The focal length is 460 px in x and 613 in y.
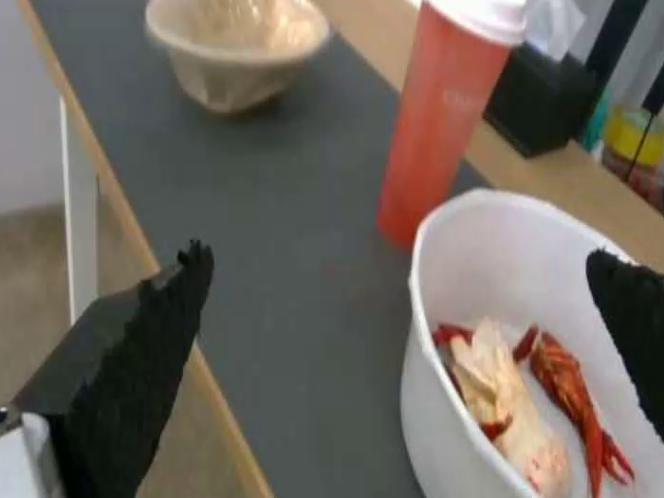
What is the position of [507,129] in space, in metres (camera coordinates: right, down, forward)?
(0.258, -0.132, 0.658)

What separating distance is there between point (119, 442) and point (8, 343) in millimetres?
1309

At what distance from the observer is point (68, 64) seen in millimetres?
528

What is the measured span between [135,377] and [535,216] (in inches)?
13.66

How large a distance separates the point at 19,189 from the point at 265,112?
117.2cm

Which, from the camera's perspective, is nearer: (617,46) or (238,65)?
(238,65)

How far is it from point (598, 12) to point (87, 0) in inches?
33.98

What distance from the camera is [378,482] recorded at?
31.9 centimetres

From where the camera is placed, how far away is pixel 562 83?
61.0 centimetres

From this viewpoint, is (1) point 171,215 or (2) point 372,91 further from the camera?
(2) point 372,91

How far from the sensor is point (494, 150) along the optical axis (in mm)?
653

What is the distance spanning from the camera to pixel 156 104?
526 mm

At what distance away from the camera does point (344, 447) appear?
330 mm

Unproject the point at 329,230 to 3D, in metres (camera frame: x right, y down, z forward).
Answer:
(-0.002, -0.014, 0.466)

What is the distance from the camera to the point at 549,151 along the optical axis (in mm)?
691

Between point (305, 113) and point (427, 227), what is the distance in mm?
309

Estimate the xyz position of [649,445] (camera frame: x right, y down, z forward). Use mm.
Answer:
(229, 107, 312)

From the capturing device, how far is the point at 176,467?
1074 millimetres

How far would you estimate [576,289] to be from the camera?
368 millimetres

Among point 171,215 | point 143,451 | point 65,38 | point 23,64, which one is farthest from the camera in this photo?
point 23,64

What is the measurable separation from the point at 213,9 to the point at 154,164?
0.574 feet

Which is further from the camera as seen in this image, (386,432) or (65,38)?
(65,38)

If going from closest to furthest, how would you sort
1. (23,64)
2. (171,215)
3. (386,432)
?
(386,432) < (171,215) < (23,64)
